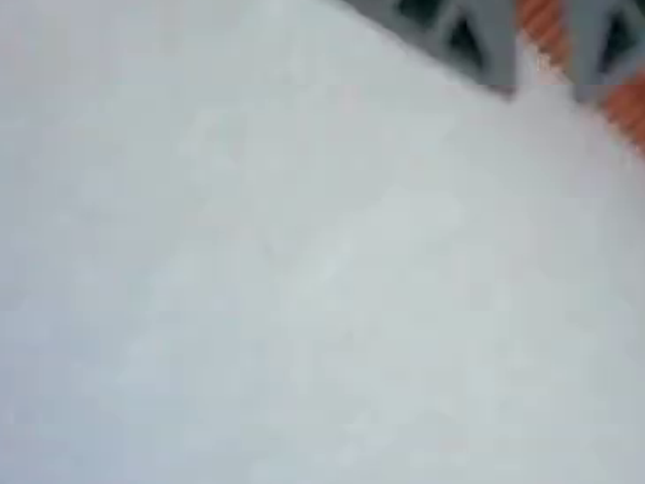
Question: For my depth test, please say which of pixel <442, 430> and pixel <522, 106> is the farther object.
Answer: Pixel <522, 106>.

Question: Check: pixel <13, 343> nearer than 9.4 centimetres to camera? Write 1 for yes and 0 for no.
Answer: 0

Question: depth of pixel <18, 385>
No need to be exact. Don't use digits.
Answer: Sixteen centimetres.

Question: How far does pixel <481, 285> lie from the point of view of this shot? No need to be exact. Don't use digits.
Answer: Eighteen centimetres.

